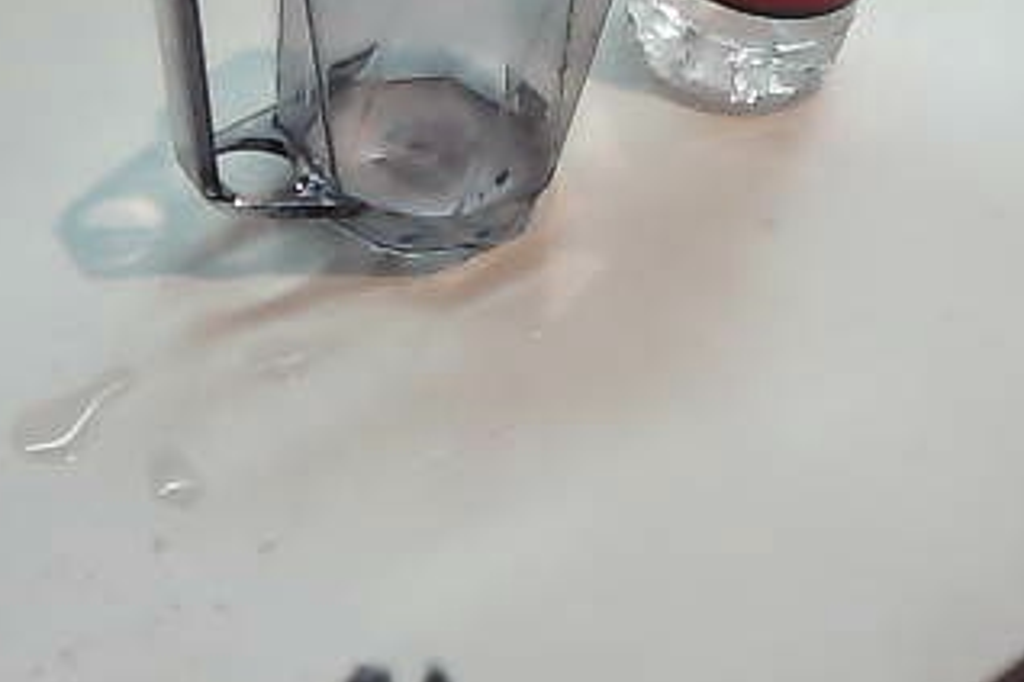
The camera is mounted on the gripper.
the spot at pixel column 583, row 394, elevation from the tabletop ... 0.0cm
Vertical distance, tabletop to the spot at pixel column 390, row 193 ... 2.1cm
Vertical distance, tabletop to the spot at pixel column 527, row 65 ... 6.1cm
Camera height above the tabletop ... 26.3cm
